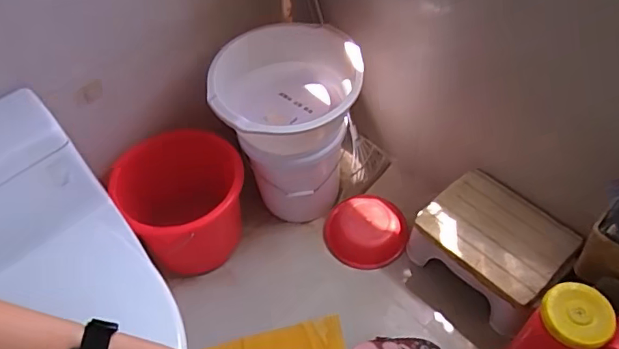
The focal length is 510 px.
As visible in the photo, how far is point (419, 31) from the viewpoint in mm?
1581

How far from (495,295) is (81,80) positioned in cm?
118.3

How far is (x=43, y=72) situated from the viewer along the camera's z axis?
1.210 metres

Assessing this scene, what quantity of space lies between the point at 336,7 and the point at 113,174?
873mm

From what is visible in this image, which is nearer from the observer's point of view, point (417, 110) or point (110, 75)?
point (110, 75)

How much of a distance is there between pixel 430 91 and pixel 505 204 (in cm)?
51.2

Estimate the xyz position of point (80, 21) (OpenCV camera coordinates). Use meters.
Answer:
(-0.531, -0.354, 1.188)

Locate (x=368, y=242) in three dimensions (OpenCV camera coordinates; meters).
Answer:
(0.176, 0.202, 1.527)

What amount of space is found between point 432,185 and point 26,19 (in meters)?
1.360

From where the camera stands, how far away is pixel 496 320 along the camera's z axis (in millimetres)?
1360

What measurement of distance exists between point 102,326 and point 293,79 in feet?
3.736

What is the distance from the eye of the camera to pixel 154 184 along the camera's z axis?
1.540 meters

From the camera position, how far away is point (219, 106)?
1302 mm

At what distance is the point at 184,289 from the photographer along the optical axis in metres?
1.580

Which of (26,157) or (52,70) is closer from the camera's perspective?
(26,157)

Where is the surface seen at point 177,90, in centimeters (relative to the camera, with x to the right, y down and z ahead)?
(-36.8, -23.3, 142.7)

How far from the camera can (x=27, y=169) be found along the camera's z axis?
1088 mm

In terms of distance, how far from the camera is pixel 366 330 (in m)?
1.502

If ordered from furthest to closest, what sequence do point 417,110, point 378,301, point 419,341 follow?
point 417,110 > point 378,301 > point 419,341

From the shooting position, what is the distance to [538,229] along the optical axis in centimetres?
131.9

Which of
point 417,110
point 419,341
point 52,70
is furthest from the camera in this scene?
point 417,110

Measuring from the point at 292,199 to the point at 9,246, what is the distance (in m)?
0.741
